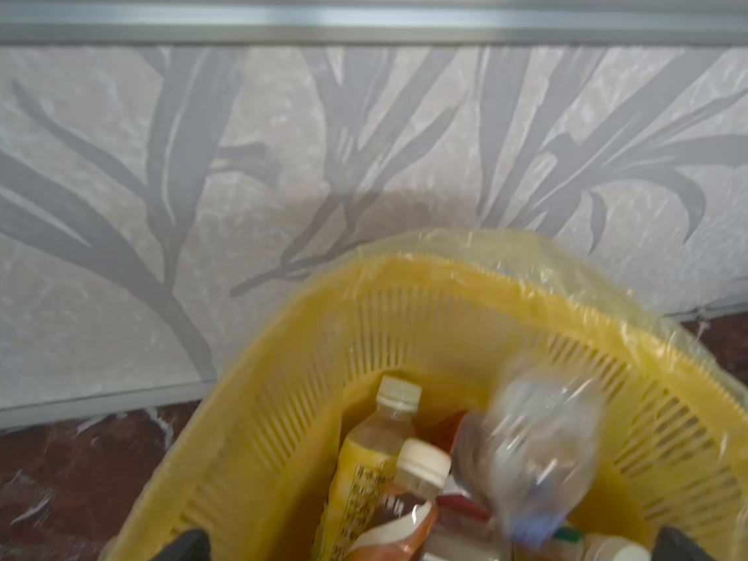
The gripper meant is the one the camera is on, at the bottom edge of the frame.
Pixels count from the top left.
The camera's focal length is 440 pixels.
<question>Forward distance along the approach axis, fingertips to the yellow bin at pixel column 689, row 389 (cm)? Reply in plain English.</question>
<answer>11.8 centimeters more.</answer>
<question>Give me the side offset to the yellow bin at pixel column 689, row 389, measured from the fingertips. Use cm. Reply in plain English.</question>
<answer>13.3 centimeters right, roughly.</answer>
